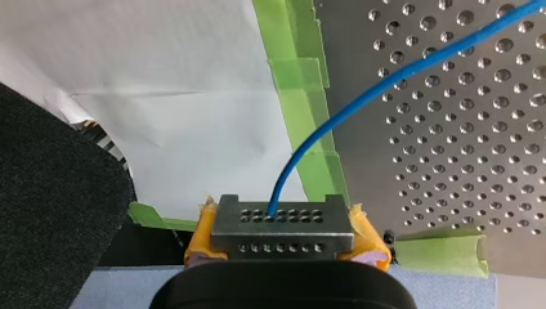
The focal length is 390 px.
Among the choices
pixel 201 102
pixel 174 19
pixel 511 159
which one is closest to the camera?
pixel 511 159

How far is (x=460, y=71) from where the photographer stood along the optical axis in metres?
0.24

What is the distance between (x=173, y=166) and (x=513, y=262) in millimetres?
361

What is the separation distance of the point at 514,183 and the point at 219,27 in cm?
24.8

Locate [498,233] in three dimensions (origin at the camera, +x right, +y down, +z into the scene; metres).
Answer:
(0.192, 0.058, 0.334)

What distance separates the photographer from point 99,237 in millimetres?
468

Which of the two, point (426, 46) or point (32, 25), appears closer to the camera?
point (426, 46)

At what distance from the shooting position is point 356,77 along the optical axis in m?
0.27

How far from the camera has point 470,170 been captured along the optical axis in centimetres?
29.9

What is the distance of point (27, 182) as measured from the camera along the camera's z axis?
0.43 meters

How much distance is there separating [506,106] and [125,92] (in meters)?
0.34

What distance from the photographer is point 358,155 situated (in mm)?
324

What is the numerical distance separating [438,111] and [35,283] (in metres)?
0.42

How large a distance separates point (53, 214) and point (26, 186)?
42 millimetres

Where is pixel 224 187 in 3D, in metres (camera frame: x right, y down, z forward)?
(-0.056, 0.025, 0.433)

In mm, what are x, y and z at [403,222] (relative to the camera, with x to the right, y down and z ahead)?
(121, 53, 364)

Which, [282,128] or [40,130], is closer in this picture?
[282,128]

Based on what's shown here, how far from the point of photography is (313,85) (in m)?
0.29

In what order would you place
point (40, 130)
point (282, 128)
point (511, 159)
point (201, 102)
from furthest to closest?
point (40, 130)
point (201, 102)
point (282, 128)
point (511, 159)

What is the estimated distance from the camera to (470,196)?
12.38 inches

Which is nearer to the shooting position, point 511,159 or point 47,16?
point 511,159

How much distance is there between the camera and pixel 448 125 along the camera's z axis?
0.903 feet

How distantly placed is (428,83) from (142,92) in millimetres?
267
